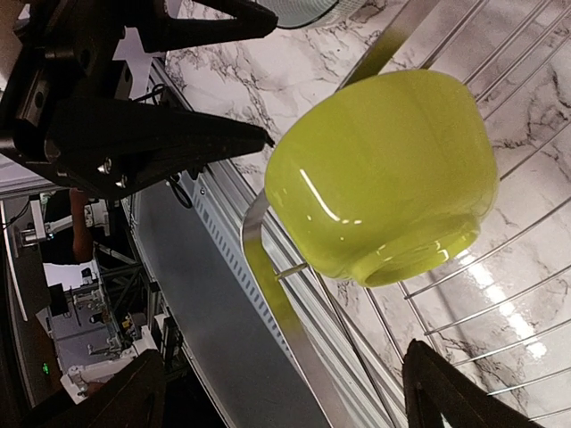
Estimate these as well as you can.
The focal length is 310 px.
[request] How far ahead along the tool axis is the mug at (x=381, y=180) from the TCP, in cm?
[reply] 2.6 cm along the approach axis.
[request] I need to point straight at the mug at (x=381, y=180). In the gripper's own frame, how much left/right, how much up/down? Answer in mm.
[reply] It's 30 mm right and 55 mm up in the gripper's frame.
